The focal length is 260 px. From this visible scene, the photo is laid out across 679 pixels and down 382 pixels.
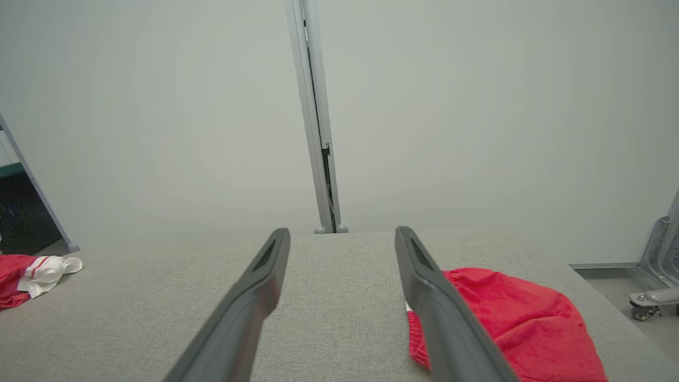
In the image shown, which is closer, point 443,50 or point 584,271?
point 443,50

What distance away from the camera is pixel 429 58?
2.064 feet

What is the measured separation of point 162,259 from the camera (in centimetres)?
48.2

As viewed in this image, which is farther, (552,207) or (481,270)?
(552,207)

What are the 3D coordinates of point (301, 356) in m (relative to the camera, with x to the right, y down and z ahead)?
(-0.036, 0.167, 0.262)

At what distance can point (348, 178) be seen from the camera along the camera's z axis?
0.76 m

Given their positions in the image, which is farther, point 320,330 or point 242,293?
point 320,330

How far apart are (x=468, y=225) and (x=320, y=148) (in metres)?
0.49

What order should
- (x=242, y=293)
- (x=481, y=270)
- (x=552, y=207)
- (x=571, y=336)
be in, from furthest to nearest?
(x=552, y=207), (x=481, y=270), (x=571, y=336), (x=242, y=293)

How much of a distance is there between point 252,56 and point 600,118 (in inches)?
34.69

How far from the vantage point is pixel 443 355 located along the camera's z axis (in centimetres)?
6.2

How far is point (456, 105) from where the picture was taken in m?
0.66

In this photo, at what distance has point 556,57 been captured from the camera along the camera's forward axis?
58.7cm

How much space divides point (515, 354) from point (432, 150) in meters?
0.56

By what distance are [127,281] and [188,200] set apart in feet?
1.36

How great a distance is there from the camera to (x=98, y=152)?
75.9 cm

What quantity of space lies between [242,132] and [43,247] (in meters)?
1.58

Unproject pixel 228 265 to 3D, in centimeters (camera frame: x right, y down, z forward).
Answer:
(-18.1, 12.4, 43.7)

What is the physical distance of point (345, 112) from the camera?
69.6cm

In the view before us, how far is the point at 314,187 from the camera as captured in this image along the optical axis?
2.509ft

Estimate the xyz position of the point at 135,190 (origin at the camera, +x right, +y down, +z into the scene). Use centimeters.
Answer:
(-62.4, -0.3, 79.9)

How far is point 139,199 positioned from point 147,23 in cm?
50.3

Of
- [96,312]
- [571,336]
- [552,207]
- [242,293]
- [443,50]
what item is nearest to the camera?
[242,293]
